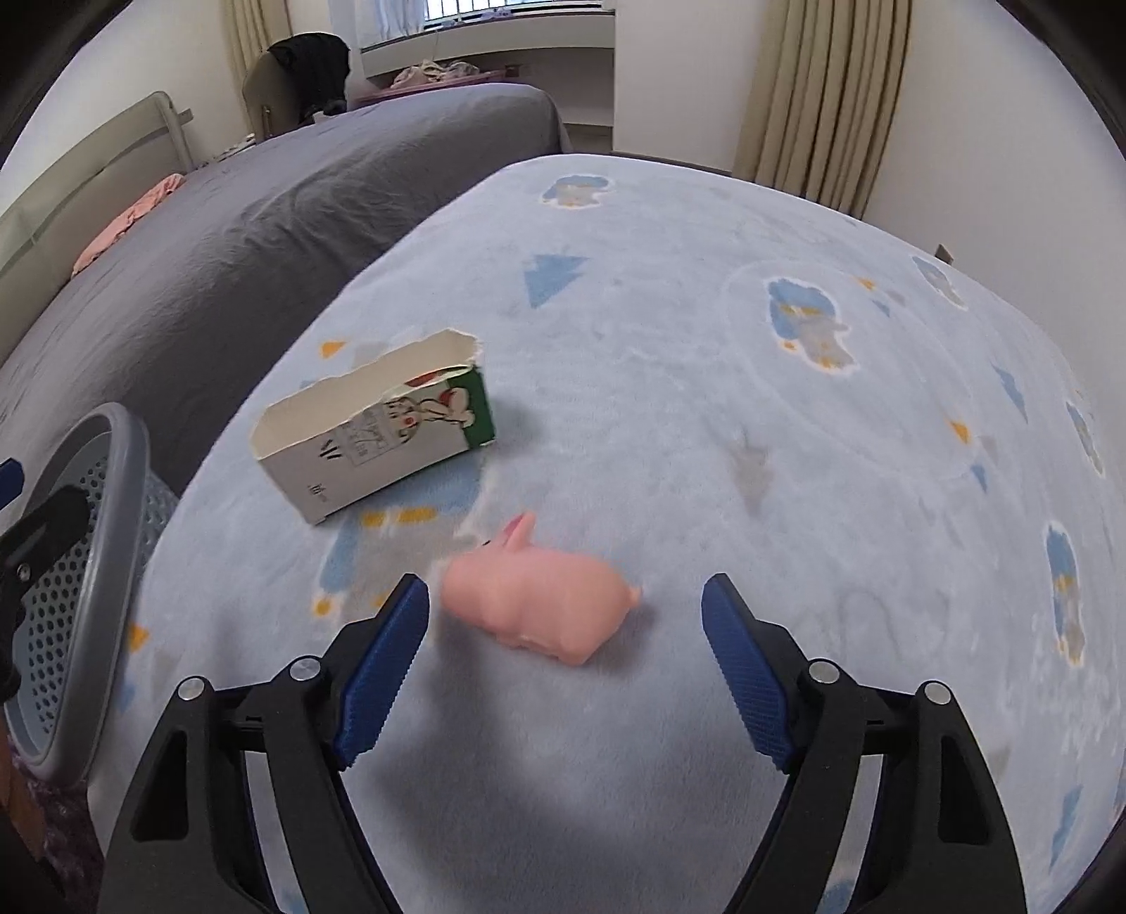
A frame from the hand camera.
As for the pink pig toy and the carton, the farther away is the carton.
In real life, the pink pig toy is about 4 cm long.
